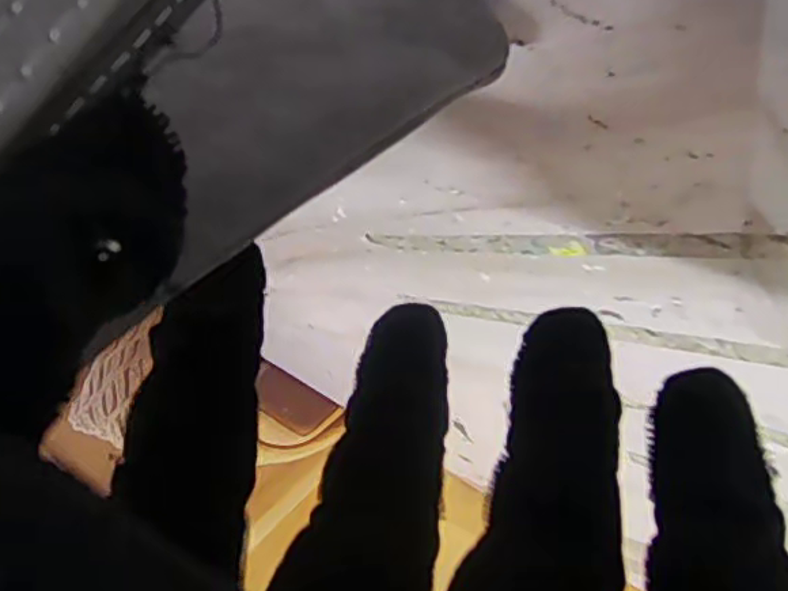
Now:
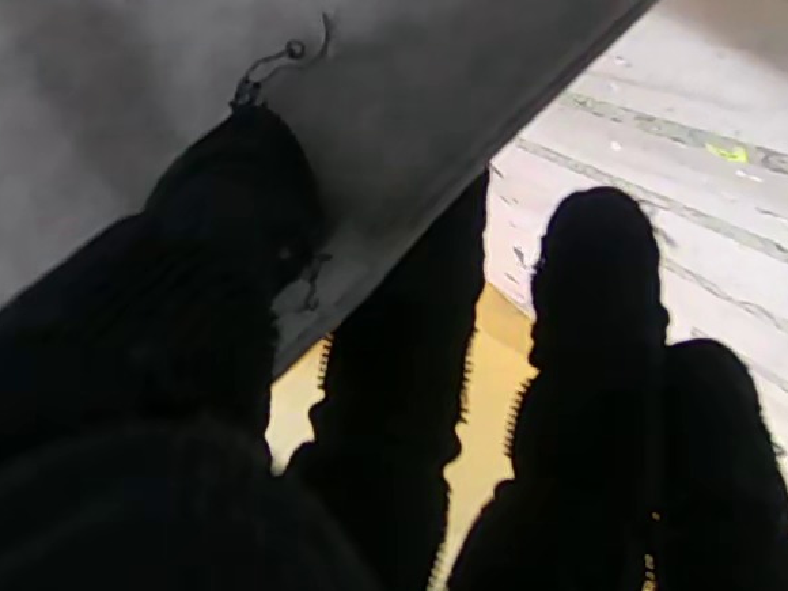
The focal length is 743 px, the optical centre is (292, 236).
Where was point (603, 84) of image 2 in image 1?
[451, 219]
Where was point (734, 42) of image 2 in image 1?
[523, 143]
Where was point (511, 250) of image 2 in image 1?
hidden
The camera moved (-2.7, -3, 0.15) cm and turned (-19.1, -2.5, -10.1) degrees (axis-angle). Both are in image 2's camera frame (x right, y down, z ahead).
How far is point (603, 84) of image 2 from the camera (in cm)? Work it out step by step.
Match in image 1: (451, 219)
Lens distortion: small
With the camera's turn undone = (451, 219) rotated by (19.1, 2.5, 10.1) degrees = (520, -6)
Parallax in y = -6 - 84 = -90 px
Pixels from centre = -6 - 236 = -242 px
Depth = (focal length · move down - pixels from centre · move ahead) / parallax = (743 · (-3) - (-242) · 0.15) / (-90) = (-2229 - (-36.3)) / (-90) = -2192.7 / (-90) = 24.4 cm
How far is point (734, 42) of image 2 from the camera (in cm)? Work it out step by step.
Match in image 1: (523, 143)
Lens distortion: small
With the camera's turn undone = (523, 143) rotated by (19.1, 2.5, 10.1) degrees = (621, -80)
Parallax in y = -80 - 42 = -122 px
Pixels from centre = -80 - 236 = -316 px
Depth = (focal length · move down - pixels from centre · move ahead) / parallax = (743 · (-3) - (-316) · 0.15) / (-122) = (-2229 - (-47.4)) / (-122) = -2181.6 / (-122) = 17.9 cm
